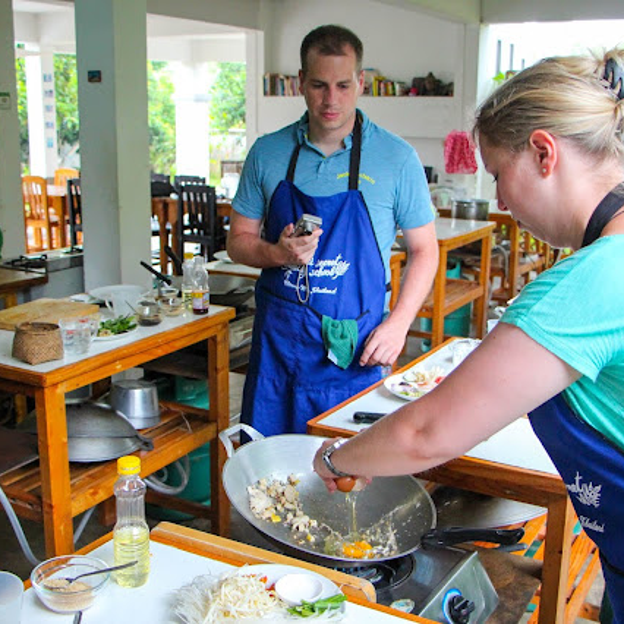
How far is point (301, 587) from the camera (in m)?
1.295
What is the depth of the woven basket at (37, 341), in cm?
235.5
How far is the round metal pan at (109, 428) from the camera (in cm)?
267.8
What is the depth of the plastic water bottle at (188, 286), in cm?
311.1
